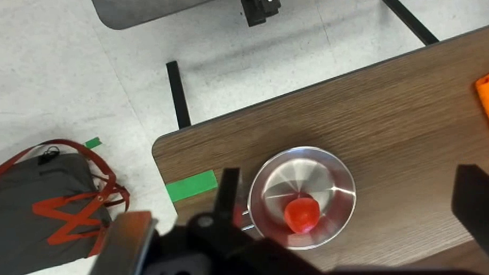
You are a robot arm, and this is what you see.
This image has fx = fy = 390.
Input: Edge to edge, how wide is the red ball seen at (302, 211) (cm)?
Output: Approx. 4.7cm
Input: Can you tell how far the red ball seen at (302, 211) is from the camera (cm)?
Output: Approx. 51.1cm
